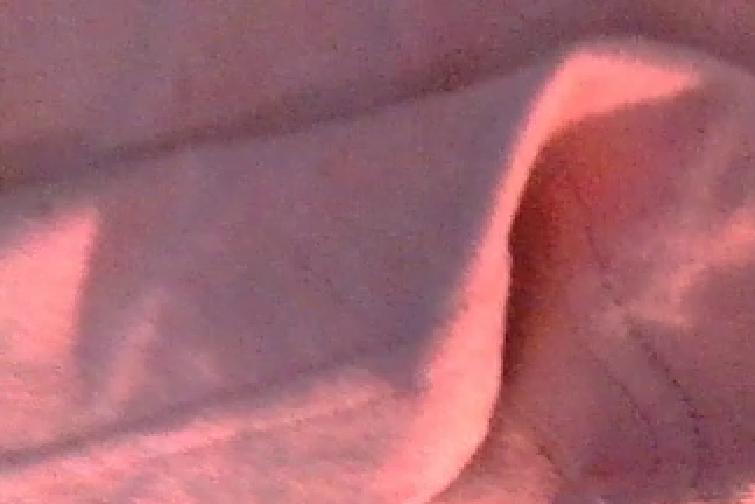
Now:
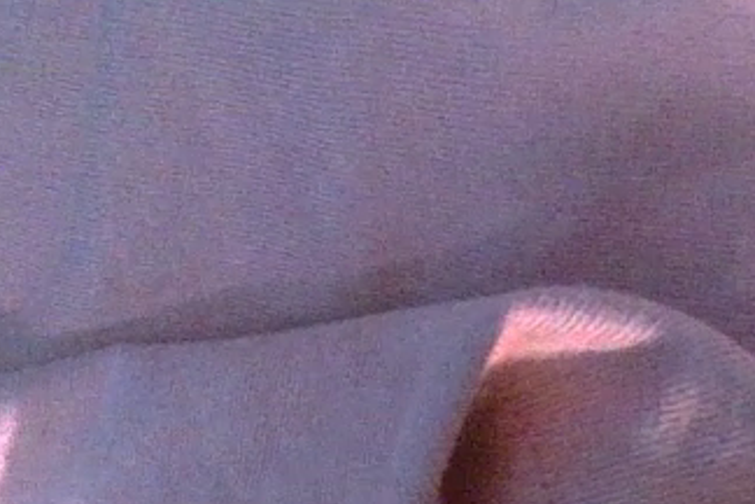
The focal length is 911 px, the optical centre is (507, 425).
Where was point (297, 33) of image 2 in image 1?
out of view
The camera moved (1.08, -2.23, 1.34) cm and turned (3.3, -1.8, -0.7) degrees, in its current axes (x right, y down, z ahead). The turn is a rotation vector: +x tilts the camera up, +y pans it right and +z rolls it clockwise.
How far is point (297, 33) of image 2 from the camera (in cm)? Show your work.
Same point in image 1: out of view, so can't triangulate
Estimated depth ≈ 12.4 cm
